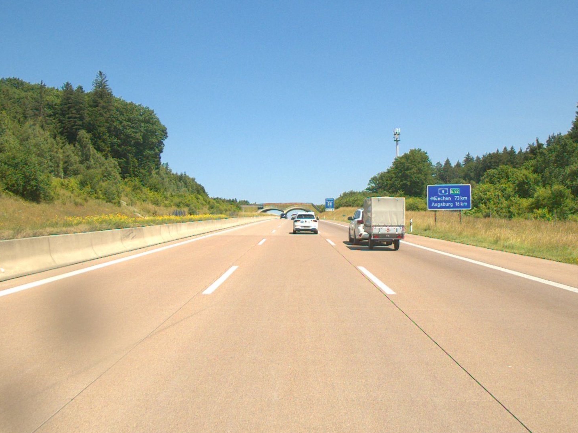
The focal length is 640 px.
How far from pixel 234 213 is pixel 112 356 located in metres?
70.1

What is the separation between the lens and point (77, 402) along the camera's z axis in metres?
5.24

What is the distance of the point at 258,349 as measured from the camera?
24.0 ft

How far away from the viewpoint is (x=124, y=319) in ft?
30.9

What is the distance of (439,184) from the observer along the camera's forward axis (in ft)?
169

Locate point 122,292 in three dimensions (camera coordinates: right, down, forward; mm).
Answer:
(-3138, 1370, 12312)

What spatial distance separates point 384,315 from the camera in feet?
31.5

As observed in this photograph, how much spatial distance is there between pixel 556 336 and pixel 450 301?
315 cm

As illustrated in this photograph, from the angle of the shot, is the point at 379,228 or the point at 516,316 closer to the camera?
the point at 516,316

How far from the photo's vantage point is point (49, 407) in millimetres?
5186

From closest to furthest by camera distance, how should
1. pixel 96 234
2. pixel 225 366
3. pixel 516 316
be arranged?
pixel 225 366
pixel 516 316
pixel 96 234

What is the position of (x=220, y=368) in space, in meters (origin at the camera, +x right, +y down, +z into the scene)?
(-0.67, 1.43, 6.41)

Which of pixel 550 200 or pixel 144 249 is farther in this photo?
pixel 550 200

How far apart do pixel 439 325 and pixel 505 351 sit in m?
1.82

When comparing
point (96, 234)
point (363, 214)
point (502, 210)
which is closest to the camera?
point (96, 234)

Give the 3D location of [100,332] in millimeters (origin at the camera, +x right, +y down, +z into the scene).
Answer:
(-2396, 1412, 8339)

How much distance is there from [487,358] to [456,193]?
46092 mm

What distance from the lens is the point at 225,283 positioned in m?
13.9

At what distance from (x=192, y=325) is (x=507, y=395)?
4.55 m

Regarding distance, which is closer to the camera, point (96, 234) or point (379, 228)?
point (96, 234)

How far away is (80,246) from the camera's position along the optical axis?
1952 centimetres

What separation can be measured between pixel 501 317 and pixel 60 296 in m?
7.61

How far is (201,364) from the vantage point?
6597mm
